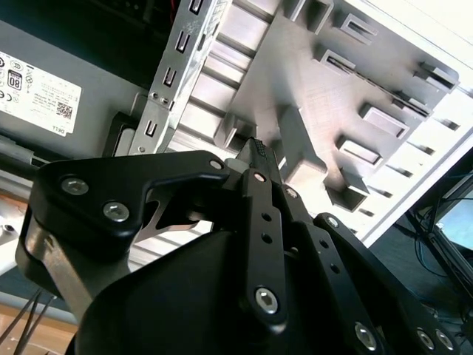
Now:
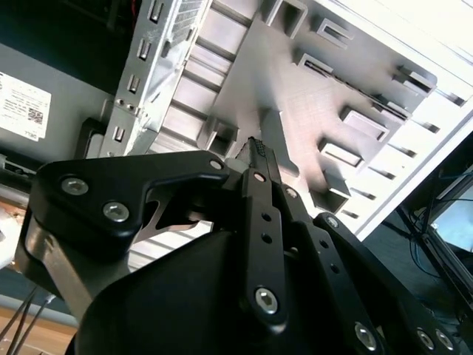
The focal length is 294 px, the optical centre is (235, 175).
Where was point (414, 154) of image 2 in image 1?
[432, 151]
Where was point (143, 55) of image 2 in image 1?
[181, 48]
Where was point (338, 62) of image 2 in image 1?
[360, 58]
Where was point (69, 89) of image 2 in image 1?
[100, 83]
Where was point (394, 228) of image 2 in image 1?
[399, 228]
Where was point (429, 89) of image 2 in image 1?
[452, 85]
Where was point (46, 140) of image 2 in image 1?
[74, 135]
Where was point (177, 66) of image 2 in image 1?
[201, 61]
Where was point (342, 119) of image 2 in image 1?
[362, 116]
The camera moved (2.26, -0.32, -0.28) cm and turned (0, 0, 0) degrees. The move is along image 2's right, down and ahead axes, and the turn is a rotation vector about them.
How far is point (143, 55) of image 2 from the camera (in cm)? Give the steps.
Match in image 1: (181, 48)
Lens distortion: small
Without the rotation = (181, 48) rotated by (0, 0, 0) degrees = (181, 48)
Shift in x = 181 - 143 = 38 px
Pixels from centre = 181 - 235 = -54 px
Depth = (focal length * move right - pixels from centre * move ahead) / shift = (294 * 2.26 - (-54) * (-0.28)) / 38 = (664.44 - 15.12) / 38 = 649.32 / 38 = 17.1 cm
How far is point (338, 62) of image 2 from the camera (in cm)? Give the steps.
Match in image 1: (360, 58)
Lens distortion: small
Without the rotation = (360, 58) rotated by (0, 0, 0) degrees = (360, 58)
Shift in x = 360 - 338 = 22 px
Pixels from centre = 360 - 235 = 125 px
Depth = (focal length * move right - pixels from centre * move ahead) / shift = (294 * 2.26 - 125 * (-0.28)) / 22 = (664.44 - (-35)) / 22 = 699.44 / 22 = 31.8 cm
